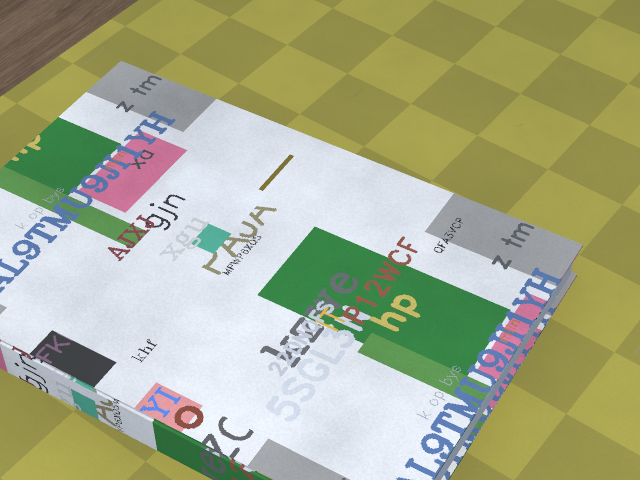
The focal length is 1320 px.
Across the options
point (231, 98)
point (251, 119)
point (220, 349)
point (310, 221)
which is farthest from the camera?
point (231, 98)

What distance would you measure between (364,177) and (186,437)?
0.432ft

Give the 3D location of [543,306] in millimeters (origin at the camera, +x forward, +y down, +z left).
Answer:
(453, 23, -77)

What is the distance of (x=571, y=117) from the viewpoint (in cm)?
54.7

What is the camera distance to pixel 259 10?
1.966 ft

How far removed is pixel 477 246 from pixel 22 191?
0.171m

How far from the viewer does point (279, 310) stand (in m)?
0.453

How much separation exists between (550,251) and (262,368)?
0.114 m

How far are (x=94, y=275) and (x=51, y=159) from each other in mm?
65

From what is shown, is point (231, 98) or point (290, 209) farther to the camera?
point (231, 98)

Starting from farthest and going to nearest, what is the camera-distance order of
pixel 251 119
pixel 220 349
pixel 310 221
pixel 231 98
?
pixel 231 98, pixel 251 119, pixel 310 221, pixel 220 349

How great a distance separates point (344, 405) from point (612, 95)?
209 millimetres

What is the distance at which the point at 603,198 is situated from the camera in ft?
1.685

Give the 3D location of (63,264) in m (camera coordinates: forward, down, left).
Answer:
(0.469, 0.009, 0.091)

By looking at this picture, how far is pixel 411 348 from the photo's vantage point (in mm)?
441

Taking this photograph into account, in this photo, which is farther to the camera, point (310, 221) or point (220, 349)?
point (310, 221)

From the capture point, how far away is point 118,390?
43.0 cm

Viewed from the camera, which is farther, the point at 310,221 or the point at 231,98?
the point at 231,98

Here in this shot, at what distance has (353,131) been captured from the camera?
1.778 feet

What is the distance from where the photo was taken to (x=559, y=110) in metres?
0.550

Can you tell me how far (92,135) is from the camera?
516 millimetres

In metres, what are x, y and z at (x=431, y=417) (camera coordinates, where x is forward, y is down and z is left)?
(0.422, 0.057, -0.036)

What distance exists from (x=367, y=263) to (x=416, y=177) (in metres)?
0.067
